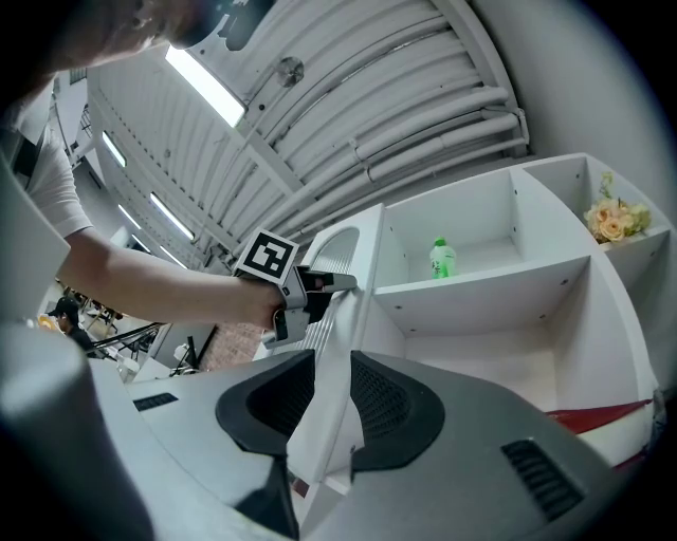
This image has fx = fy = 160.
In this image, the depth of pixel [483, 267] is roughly 39 centimeters.
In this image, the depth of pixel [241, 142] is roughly 106 centimeters.
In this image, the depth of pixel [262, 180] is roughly 162 centimeters.
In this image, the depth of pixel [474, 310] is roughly 24 centimeters.
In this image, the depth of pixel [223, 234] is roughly 254 centimeters.
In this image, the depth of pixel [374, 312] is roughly 30 centimeters.
